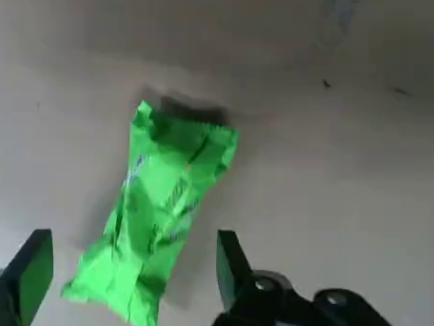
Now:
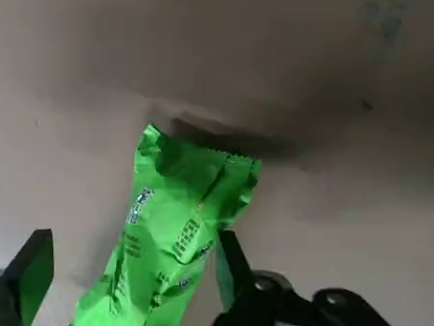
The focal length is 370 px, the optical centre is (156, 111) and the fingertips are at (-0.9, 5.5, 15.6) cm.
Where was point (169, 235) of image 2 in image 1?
[162, 194]
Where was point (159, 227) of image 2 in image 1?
[153, 187]
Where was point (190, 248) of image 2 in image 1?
[180, 204]
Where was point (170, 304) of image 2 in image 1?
[163, 252]
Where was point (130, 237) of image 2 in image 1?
[129, 195]
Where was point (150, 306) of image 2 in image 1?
[147, 253]
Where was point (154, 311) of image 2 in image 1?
[150, 258]
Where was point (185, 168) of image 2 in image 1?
[174, 137]
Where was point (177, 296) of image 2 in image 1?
[169, 246]
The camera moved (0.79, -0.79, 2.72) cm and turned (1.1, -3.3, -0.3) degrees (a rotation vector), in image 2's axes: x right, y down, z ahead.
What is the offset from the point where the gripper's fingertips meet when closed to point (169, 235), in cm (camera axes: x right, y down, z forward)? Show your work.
In image 1: (162, 194)
Lens distortion: small
With the camera's turn undone = (162, 194) rotated by (-1.1, 3.3, 0.3) degrees = (183, 202)
Shift in y = 202 − 235 = -33 px
Pixels from centre = 202 − 111 = 91 px
Depth = (focal length × move down − pixels from centre × move ahead) ÷ shift = (370 × (-0.79) − 91 × 2.72) ÷ (-33) = (-292.3 − 247.52) ÷ (-33) = -539.82 ÷ (-33) = 16.4 cm
Right of the camera = (x − centre x) × depth ÷ focal length = (169 − 156) × 16.4 ÷ 370 = 0.6 cm
Down from the camera = (y − centre y) × depth ÷ focal length = (235 − 111) × 16.4 ÷ 370 = 5.5 cm
From the fingertips = (right, down, depth) − fingertips = (0.6, 5.5, 16.4) − (-0.9, 5.5, 15.6) = (1.5, 0.0, 0.8) cm
Is that point where the fingertips would close? maybe
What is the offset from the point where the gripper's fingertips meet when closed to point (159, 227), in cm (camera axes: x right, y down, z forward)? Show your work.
In image 1: (153, 187)
Lens distortion: small
With the camera's turn undone = (153, 187) rotated by (-1.1, 3.3, 0.3) degrees = (174, 195)
Shift in y = 195 − 227 = -32 px
Pixels from centre = 195 − 111 = 84 px
Depth = (focal length × move down − pixels from centre × move ahead) ÷ shift = (370 × (-0.79) − 84 × 2.72) ÷ (-32) = (-292.3 − 228.48) ÷ (-32) = -520.78 ÷ (-32) = 16.3 cm
Right of the camera = (x − centre x) × depth ÷ focal length = (159 − 156) × 16.3 ÷ 370 = 0.1 cm
Down from the camera = (y − centre y) × depth ÷ focal length = (227 − 111) × 16.3 ÷ 370 = 5.1 cm
From the fingertips = (right, down, depth) − fingertips = (0.1, 5.1, 16.3) − (-0.9, 5.5, 15.6) = (1.0, -0.4, 0.7) cm
Is that point where the fingertips would close? maybe
